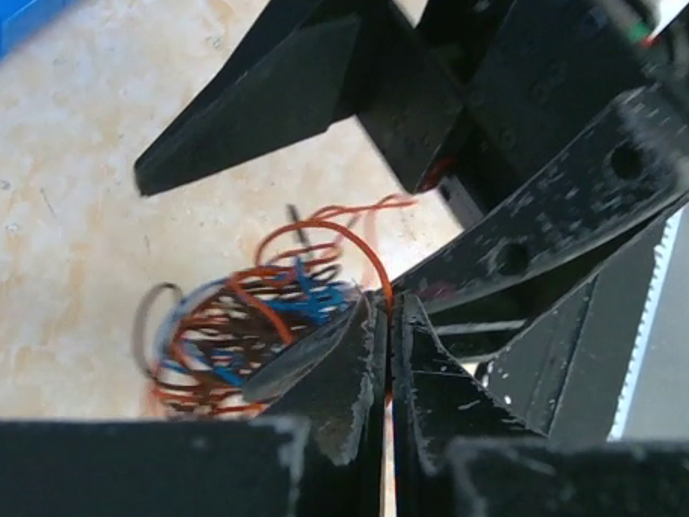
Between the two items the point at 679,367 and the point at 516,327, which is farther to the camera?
the point at 679,367

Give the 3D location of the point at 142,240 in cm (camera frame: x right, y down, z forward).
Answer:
(-11.5, -1.1, 38.3)

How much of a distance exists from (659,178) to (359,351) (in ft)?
0.211

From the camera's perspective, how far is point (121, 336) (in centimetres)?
37.0

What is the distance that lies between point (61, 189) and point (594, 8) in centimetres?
32.0

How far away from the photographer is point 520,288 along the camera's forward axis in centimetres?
16.8

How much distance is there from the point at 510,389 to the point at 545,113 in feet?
1.118

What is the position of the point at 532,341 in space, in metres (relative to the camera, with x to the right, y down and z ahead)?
(0.139, 0.061, 0.476)

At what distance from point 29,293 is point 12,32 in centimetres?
13.5

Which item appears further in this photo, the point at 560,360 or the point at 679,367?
the point at 679,367

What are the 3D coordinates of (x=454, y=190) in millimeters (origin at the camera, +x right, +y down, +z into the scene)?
(36, -22, 210)

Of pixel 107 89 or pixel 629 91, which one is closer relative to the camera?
pixel 629 91

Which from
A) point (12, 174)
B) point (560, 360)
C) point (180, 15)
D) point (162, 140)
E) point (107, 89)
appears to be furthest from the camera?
point (560, 360)

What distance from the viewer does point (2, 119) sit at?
365 millimetres

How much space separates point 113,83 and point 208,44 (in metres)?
0.067

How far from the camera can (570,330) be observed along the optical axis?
49.1 centimetres

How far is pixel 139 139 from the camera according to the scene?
1.289ft

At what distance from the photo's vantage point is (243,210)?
16.16 inches

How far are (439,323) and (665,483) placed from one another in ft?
0.449

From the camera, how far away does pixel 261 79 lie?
7.32 inches

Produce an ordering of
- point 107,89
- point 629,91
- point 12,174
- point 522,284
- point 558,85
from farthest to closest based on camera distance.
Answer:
1. point 107,89
2. point 12,174
3. point 522,284
4. point 558,85
5. point 629,91

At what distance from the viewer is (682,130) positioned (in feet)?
0.384

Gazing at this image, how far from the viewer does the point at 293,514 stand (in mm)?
33
